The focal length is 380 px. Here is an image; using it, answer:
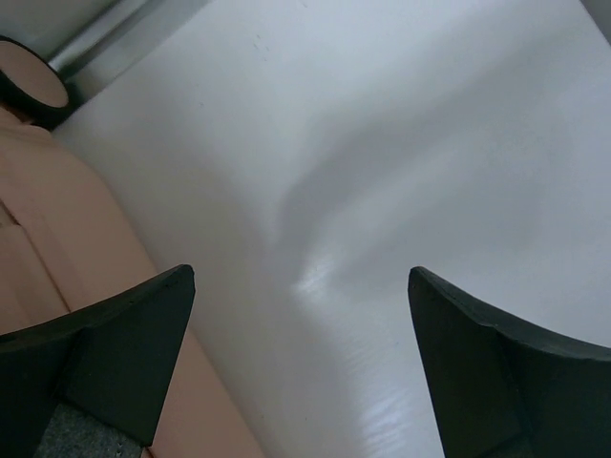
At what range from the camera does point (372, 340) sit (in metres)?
0.234

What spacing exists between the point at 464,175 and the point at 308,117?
0.099m

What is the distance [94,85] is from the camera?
0.258 meters

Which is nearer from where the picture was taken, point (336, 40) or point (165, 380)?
point (165, 380)

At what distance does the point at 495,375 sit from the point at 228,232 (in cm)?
19.1

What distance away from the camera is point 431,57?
0.714ft

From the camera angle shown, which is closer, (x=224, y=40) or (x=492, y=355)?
(x=492, y=355)

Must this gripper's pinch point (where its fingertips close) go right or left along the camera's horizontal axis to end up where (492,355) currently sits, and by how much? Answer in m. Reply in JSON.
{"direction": "right", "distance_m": 0.045}

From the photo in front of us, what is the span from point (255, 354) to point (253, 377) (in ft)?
0.053

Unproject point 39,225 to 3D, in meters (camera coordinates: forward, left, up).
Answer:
(0.177, 0.127, 0.001)

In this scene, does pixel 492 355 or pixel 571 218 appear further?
pixel 571 218

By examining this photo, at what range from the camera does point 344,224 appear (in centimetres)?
23.1

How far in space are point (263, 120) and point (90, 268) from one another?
0.128m

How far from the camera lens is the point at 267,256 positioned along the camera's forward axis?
0.240 m

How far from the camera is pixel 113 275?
19.9 centimetres

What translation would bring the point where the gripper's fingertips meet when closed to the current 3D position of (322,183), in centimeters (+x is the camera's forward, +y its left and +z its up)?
(8.2, -1.4, 4.6)

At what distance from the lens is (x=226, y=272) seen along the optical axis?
0.806 feet

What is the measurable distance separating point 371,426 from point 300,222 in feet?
0.454

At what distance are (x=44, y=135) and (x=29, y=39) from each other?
0.079 meters

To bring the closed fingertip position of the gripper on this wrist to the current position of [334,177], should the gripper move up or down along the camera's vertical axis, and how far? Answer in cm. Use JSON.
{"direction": "up", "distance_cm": 5.0}

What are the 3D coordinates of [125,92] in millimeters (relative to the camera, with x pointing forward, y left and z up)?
(248, 121, 90)

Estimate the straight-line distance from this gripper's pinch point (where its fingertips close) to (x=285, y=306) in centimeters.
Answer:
9.7

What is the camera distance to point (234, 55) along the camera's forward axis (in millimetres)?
235

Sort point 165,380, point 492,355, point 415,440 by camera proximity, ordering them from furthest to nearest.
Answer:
point 415,440 → point 165,380 → point 492,355

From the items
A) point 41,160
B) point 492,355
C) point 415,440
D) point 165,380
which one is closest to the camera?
point 492,355

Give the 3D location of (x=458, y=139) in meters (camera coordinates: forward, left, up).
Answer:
(0.217, -0.088, 0.052)

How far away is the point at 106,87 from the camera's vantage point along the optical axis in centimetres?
25.5
